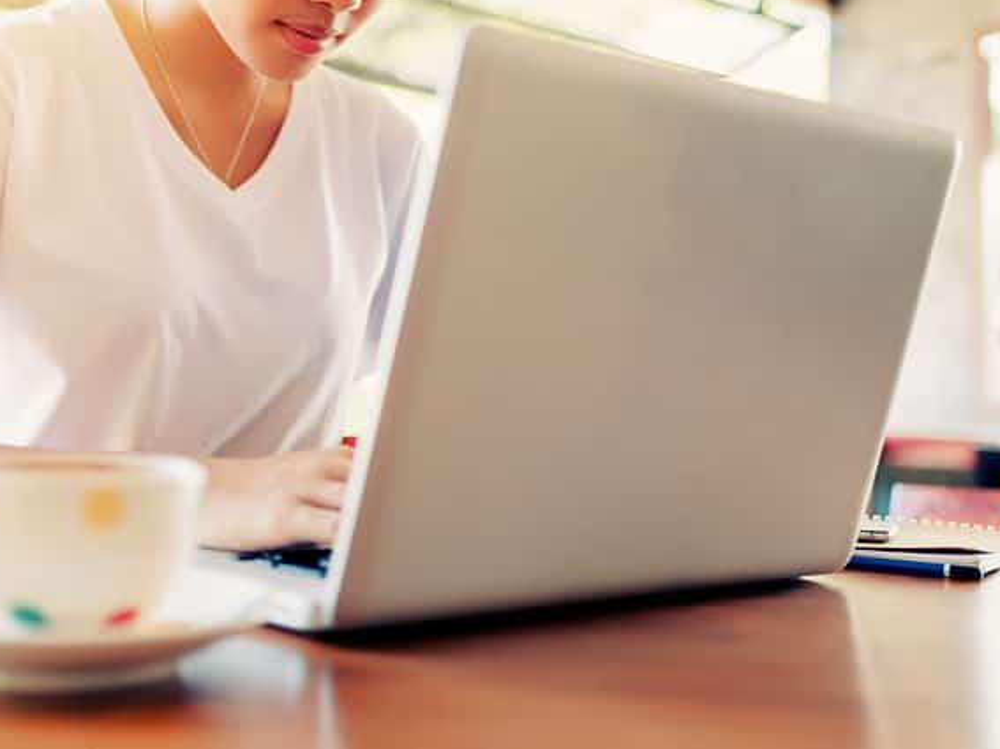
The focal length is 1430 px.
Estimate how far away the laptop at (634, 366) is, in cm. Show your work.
Opposite edges: (498, 25), (337, 632)
Physical size: about 30.7 cm
Size in pixels = sqrt((498 - 337)^2 + (632 - 25)^2) = 628 px
Depth = focal length * physical size / size in pixels = 1430 * 30.7 / 628 = 69.9 cm
